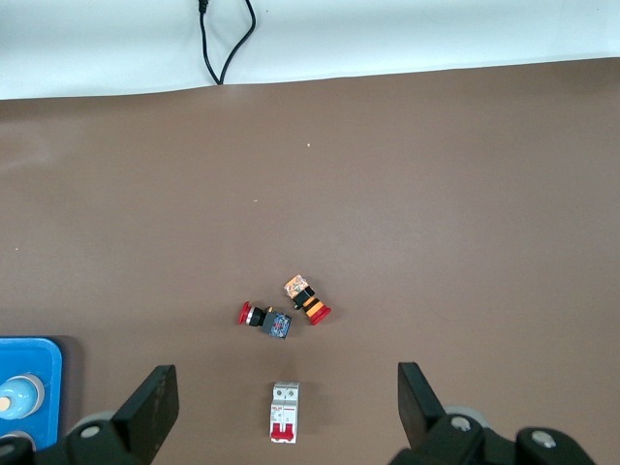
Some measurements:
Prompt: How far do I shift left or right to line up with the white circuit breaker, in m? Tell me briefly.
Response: Approximately 0.026 meters to the left.

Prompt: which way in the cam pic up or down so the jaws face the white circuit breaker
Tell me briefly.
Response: Down, as the camera sees it.

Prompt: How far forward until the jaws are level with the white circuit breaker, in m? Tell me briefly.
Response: 0.327 meters from the fingertips.

